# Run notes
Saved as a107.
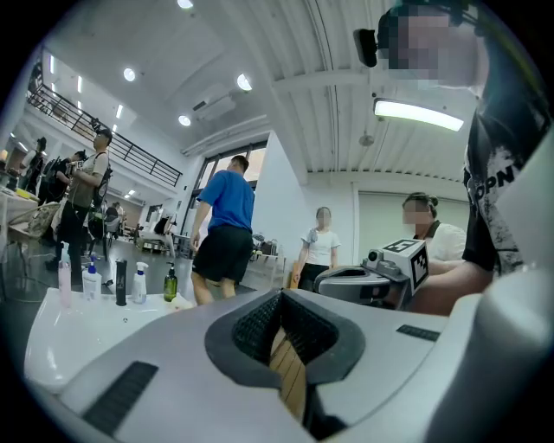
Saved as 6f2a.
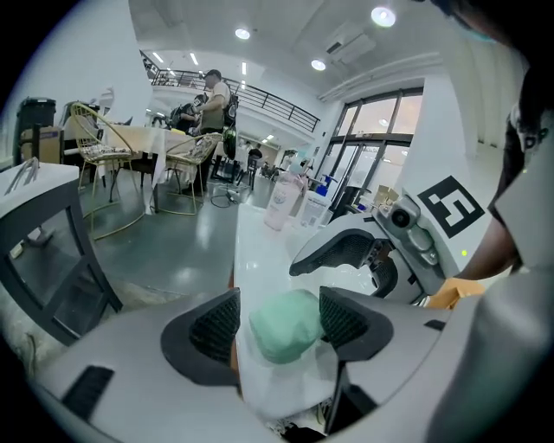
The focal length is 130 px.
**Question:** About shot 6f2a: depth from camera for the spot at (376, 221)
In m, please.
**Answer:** 0.13 m

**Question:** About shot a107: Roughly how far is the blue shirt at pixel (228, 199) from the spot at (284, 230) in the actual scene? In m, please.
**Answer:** 1.91 m

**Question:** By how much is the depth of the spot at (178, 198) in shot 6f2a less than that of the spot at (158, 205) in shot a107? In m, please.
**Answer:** 4.18 m

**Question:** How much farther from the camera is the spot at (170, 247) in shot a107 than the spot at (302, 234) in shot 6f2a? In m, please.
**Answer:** 3.18 m

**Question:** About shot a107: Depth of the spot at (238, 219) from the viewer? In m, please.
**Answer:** 0.92 m

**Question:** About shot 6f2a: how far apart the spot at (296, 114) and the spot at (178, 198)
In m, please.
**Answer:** 5.97 m

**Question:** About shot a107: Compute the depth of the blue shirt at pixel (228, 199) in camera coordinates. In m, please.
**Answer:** 0.90 m

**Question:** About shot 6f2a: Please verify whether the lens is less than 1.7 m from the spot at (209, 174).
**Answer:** nope

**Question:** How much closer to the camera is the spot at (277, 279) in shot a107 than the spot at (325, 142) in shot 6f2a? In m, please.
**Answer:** 2.37 m

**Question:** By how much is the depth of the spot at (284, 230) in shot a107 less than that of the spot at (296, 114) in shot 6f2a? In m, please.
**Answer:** 1.94 m

